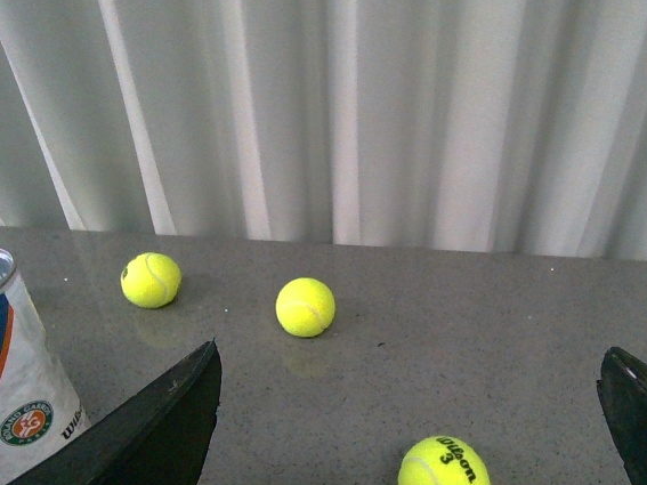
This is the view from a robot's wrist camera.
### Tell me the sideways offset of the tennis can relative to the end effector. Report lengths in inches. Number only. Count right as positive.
-8.8

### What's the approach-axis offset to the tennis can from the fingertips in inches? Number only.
5.1

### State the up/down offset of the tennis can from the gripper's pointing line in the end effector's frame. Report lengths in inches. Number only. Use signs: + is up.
-6.7

